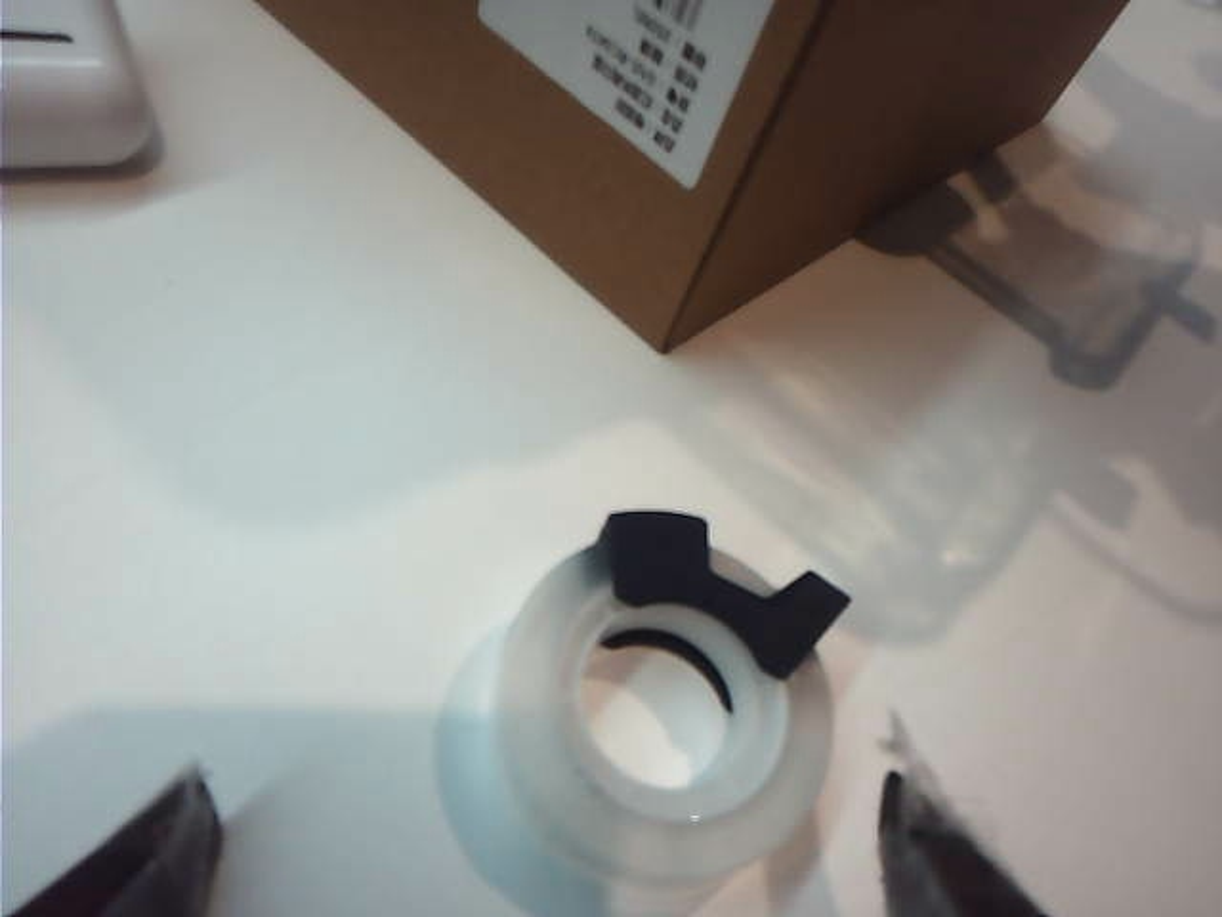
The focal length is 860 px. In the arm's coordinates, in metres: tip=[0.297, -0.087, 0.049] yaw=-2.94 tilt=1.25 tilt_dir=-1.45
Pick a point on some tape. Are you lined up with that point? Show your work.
Tape: pixel (657, 719)
Where the gripper would land if lowered straight down: (508, 881)
Error right in the picture ~ 0.021 m
Error up in the picture ~ 0.025 m
Picture right, in the arm's axes = (cos(yaw), sin(yaw)) = (cos(-2.94), sin(-2.94)) = (-0.980, -0.200)
Picture up, in the arm's axes = (-sin(yaw), cos(yaw)) = (0.200, -0.980)
Move = error right * picture right + error up * picture up = 0.021 * (-0.980, -0.200) + 0.025 * (0.200, -0.980) = (-0.016, -0.029) m
Goal = tip + move = (0.297, -0.087) + (-0.016, -0.029) = (0.281, -0.116) m
Length of the move = sqrt((-0.016)**2 + (-0.029)**2) = 0.033 m
Lined up (within 0.02 m)? 0.033 >= 0.02, so no
